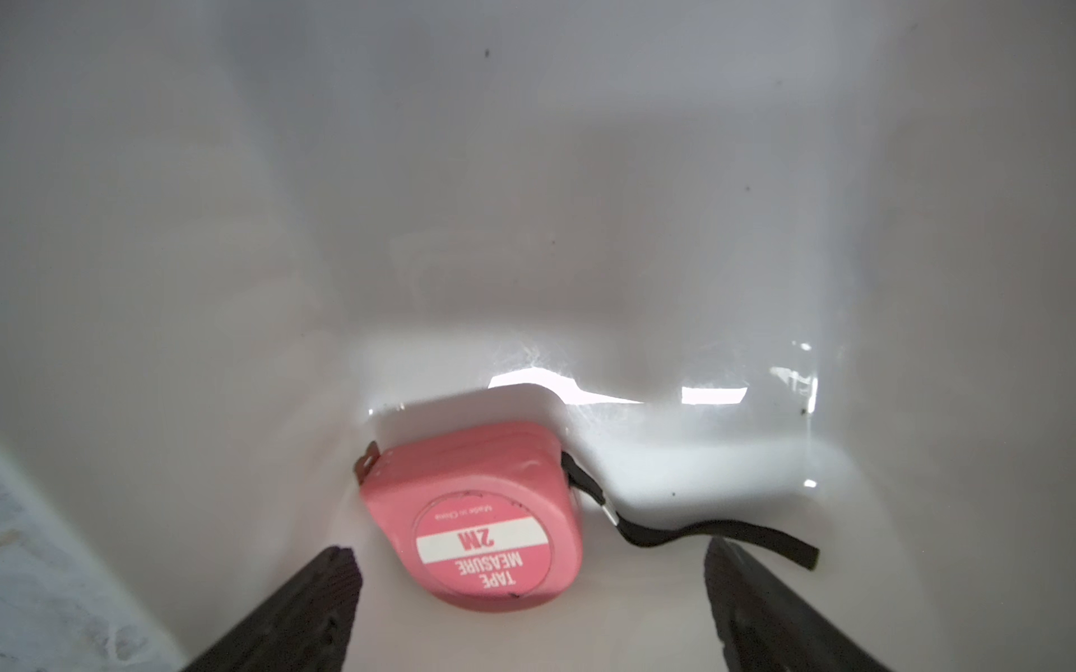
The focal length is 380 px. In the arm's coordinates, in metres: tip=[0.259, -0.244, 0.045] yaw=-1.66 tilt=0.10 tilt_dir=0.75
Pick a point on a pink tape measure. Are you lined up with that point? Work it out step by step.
Pink tape measure: pixel (472, 505)
Going straight down, the gripper lands at: (535, 524)
Offset right in the image ≈ -0.017 m
Offset up in the image ≈ 0.004 m
Image right, in the arm's axes = (cos(yaw), sin(yaw)) = (cos(-1.66), sin(-1.66)) = (-0.089, -0.996)
Image up, in the arm's axes = (-sin(yaw), cos(yaw)) = (0.996, -0.089)
Move = offset right × image right + offset up × image up = -0.017 × (-0.089, -0.996) + 0.004 × (0.996, -0.089) = (0.005, 0.017) m
Target = tip + move = (0.259, -0.244) + (0.005, 0.017) = (0.264, -0.227) m
Length of the move = √(0.005² + 0.017²) = 0.018 m
Lined up (within 0.02 m)? 0.018 < 0.02, so yes
